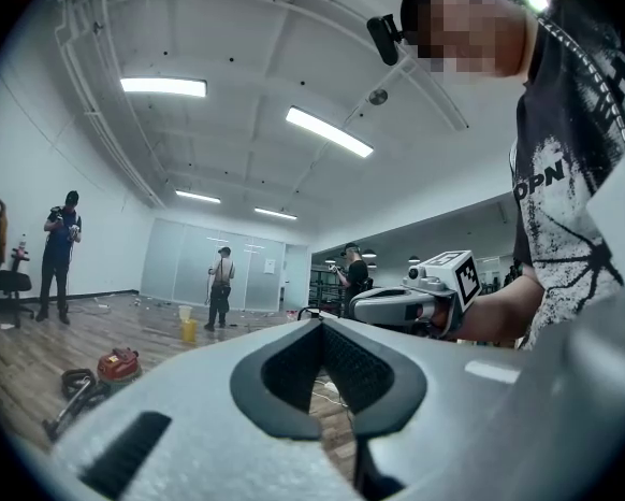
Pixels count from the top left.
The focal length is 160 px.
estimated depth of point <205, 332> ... 2.49 m.
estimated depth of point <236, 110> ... 2.20 m.
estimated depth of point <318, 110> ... 2.19 m.
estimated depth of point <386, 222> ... 3.08 m.
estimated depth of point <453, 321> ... 0.15 m.
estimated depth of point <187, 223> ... 4.37 m.
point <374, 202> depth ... 3.45 m.
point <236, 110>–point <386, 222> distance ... 3.60 m.
